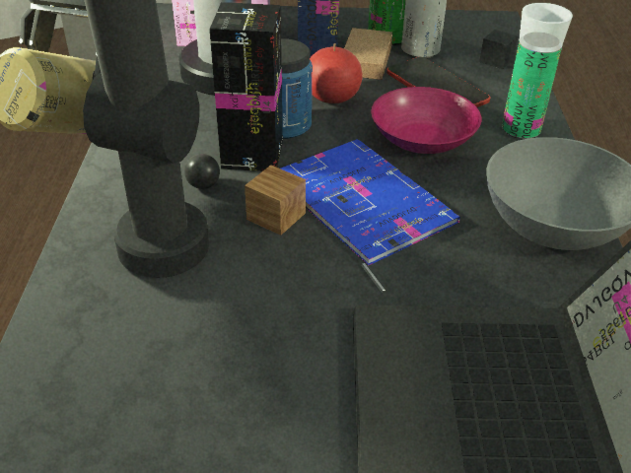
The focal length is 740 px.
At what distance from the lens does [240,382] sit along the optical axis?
685 mm

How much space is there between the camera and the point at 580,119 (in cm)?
265.9

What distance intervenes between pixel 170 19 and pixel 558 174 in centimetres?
72.9

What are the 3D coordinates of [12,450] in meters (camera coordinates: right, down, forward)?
(-0.256, 0.181, 0.626)

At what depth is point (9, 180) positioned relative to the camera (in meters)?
2.329

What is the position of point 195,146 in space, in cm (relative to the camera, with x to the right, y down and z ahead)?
(-15.9, -11.9, 98.1)

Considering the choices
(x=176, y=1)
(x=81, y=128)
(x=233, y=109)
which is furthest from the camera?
(x=176, y=1)

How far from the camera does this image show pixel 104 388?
2.222 ft

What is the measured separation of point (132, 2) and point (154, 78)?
7.5 centimetres

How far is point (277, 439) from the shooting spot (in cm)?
63.8

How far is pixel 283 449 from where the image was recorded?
0.631 meters

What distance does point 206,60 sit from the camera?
1.084 meters

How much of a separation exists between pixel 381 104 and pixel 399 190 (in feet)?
0.544

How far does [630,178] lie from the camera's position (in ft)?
2.777

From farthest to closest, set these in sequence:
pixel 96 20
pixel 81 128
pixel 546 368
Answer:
pixel 81 128, pixel 546 368, pixel 96 20

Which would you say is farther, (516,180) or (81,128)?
(516,180)

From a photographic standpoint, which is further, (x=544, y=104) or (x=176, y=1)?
(x=176, y=1)

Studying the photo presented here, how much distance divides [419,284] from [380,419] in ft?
0.621

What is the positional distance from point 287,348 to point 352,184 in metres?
0.264

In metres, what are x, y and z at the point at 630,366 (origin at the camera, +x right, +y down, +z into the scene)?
(0.268, 0.110, 0.631)

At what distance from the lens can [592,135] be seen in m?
2.580

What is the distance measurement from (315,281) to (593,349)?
28.3 centimetres
